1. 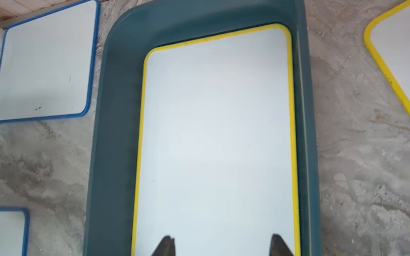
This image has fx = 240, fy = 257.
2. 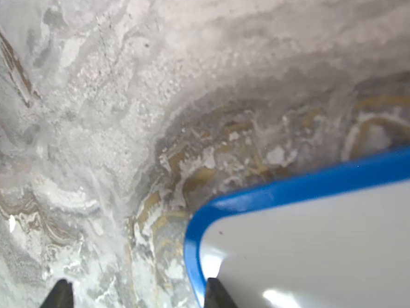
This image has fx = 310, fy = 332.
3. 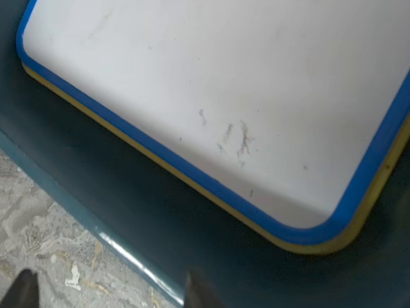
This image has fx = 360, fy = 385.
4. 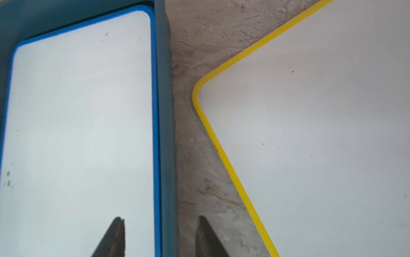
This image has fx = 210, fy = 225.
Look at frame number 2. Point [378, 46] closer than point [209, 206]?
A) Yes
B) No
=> A) Yes
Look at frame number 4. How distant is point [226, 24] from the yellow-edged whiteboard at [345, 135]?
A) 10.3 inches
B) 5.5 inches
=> B) 5.5 inches
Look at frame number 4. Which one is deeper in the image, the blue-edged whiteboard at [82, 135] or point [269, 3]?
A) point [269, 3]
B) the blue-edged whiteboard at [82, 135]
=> A) point [269, 3]
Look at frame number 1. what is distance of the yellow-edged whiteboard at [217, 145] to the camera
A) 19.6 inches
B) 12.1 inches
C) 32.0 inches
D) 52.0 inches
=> B) 12.1 inches
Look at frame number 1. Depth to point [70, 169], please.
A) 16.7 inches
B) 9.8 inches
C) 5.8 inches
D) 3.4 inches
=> A) 16.7 inches
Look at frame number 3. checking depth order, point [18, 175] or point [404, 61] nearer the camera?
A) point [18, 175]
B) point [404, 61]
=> B) point [404, 61]
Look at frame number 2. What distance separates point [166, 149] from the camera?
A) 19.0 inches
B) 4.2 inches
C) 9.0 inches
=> B) 4.2 inches
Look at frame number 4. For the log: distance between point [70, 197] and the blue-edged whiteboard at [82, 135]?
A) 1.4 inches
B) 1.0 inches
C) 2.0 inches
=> C) 2.0 inches
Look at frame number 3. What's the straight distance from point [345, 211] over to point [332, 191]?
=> 0.3 inches.
